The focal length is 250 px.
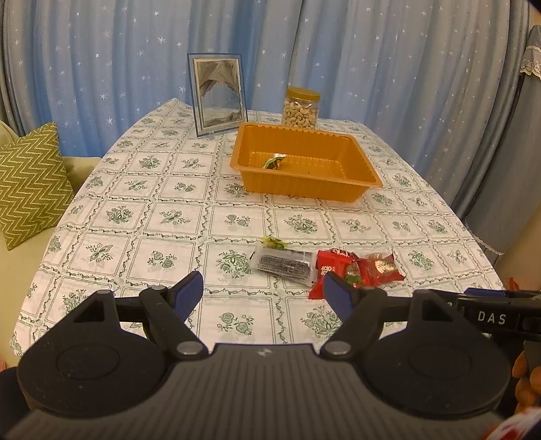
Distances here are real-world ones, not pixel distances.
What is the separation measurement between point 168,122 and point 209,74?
0.697ft

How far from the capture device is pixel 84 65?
69.9 cm

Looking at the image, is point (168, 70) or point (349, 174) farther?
point (168, 70)

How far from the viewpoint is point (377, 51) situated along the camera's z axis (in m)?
0.734

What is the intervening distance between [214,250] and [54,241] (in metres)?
0.269

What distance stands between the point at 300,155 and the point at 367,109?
0.550m

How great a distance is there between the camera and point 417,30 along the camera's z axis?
69.8 cm

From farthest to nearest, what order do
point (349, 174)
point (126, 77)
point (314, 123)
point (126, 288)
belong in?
point (126, 77) → point (314, 123) → point (349, 174) → point (126, 288)

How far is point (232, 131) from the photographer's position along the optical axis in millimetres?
667

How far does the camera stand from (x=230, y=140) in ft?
2.041

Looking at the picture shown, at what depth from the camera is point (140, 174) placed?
1.526 ft

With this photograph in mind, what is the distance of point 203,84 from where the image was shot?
0.561 m

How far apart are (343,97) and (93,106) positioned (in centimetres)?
104.2

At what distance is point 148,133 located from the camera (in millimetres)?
618

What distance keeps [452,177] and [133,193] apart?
1.521m

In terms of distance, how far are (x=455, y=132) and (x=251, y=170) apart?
50.77 inches

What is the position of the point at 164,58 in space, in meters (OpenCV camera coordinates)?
(-0.365, -0.573, 0.743)

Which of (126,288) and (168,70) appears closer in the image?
(126,288)

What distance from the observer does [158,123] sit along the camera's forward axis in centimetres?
67.6

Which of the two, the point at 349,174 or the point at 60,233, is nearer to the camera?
the point at 60,233

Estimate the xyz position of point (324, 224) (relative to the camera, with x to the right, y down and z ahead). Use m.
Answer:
(0.101, 0.016, 0.408)

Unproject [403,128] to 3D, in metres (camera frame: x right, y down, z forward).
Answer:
(0.656, -0.401, 1.002)

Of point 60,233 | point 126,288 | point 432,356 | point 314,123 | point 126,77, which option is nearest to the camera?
point 432,356
